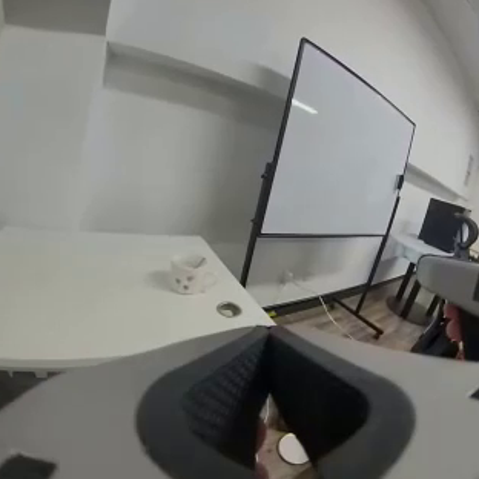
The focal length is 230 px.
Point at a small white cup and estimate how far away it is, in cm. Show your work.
Position in the image: (191, 277)
Endpoints: (172, 274), (214, 274)
Size in the image = 214 - 172 = 42 px
Actual size: about 11.1 cm
Distance from the camera = focal length * actual size / size in the image = 230 * 11.1 / 42 = 60.8 cm
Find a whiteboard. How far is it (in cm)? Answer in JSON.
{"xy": [344, 143], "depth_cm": 113.1}
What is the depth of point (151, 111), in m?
0.925
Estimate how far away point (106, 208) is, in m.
0.945
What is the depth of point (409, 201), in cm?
216.6
